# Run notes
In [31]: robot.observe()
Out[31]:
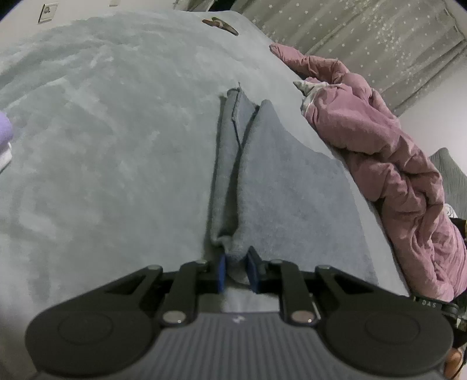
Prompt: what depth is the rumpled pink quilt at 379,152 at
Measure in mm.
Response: around 468 millimeters

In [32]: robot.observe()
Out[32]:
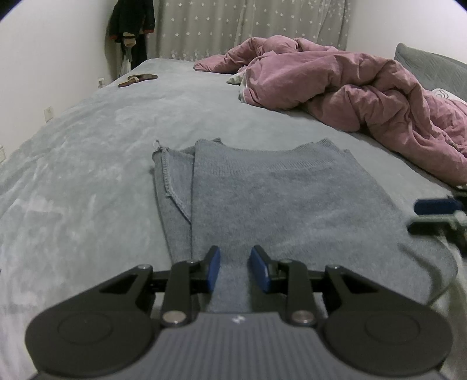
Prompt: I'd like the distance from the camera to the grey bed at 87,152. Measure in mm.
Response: around 255 millimeters

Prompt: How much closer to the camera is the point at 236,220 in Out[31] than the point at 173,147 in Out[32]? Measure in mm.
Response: 114 millimeters

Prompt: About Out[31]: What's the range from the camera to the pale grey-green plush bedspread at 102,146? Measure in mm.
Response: around 141 millimeters

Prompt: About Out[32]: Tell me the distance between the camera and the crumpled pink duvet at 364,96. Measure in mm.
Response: around 391 millimeters

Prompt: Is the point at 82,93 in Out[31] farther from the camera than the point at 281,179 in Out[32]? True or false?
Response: false

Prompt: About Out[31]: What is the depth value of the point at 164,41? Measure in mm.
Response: around 273 millimeters

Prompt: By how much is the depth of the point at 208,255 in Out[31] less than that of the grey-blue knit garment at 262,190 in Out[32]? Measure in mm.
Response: 47 millimeters

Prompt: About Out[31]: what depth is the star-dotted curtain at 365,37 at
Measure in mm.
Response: around 1523 millimeters

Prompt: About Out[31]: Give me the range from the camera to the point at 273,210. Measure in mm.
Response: around 203 millimeters

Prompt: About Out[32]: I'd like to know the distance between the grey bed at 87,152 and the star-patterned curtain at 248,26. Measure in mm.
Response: around 2340 millimeters

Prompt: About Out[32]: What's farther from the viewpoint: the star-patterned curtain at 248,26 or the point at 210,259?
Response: the star-patterned curtain at 248,26

